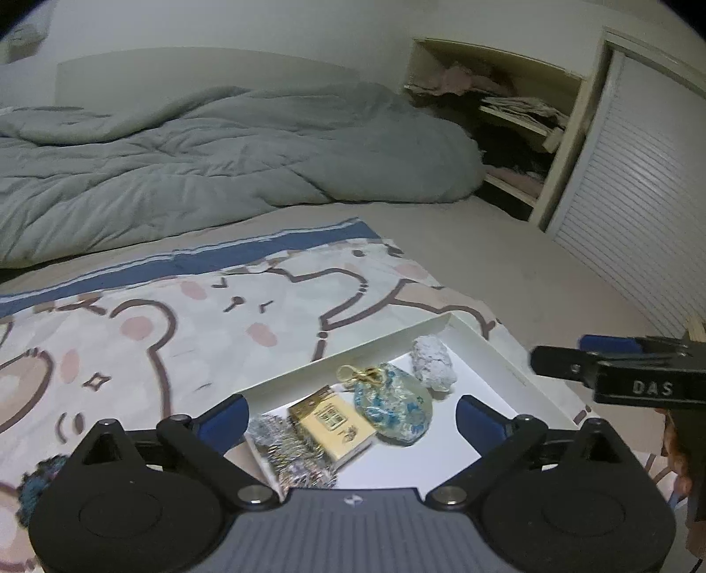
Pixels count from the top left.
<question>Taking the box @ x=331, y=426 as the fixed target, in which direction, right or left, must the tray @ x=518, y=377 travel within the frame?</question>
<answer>left</answer>
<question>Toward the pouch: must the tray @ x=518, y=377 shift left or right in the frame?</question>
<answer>left</answer>
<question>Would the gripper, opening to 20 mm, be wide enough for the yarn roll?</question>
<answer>no</answer>
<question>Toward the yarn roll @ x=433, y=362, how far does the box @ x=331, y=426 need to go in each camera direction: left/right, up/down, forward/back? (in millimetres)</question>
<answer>113 to the right, 53 up and 70 forward</answer>
